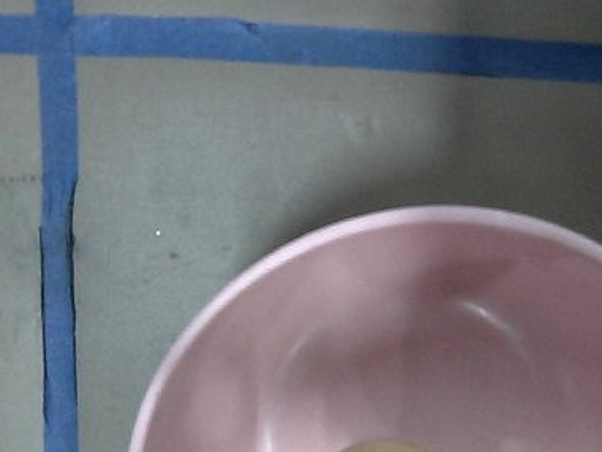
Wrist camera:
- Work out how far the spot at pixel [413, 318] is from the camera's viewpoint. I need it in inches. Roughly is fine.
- It's roughly 8 in from the lens.
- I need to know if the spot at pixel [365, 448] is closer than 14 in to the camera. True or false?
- true
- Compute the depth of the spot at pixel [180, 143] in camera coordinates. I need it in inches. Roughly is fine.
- Roughly 8 in.
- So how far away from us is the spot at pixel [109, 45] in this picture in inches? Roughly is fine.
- The camera is 8 in from the spot at pixel [109, 45].
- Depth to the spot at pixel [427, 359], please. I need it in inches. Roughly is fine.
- 8 in or so.
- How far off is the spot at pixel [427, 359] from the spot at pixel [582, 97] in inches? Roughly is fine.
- Roughly 3 in.
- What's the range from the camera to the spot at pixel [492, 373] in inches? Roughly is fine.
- The depth is 8 in.
